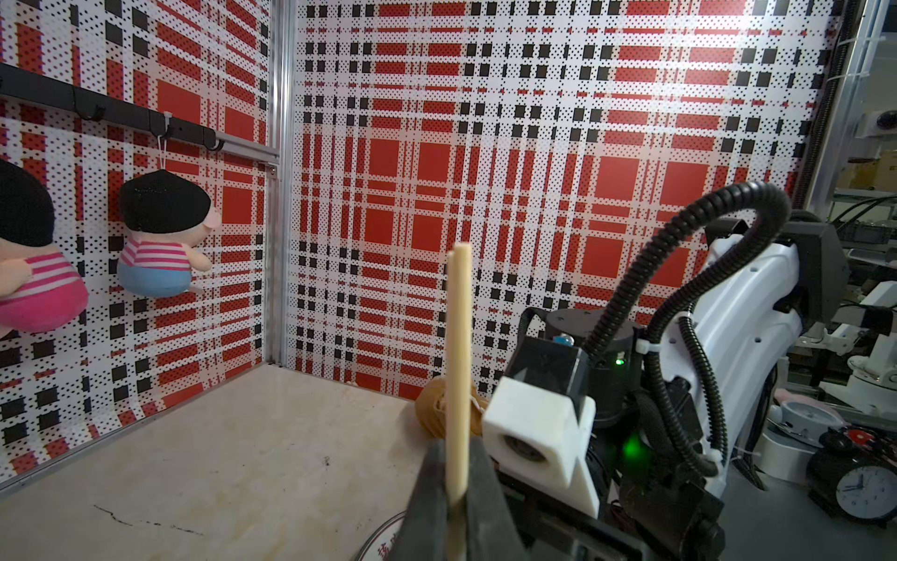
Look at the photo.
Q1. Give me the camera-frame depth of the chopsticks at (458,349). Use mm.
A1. approx. 69 millimeters

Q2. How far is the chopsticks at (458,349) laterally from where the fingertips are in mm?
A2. right by 1 millimeter

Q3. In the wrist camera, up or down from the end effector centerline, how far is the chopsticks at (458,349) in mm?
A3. up by 44 millimeters

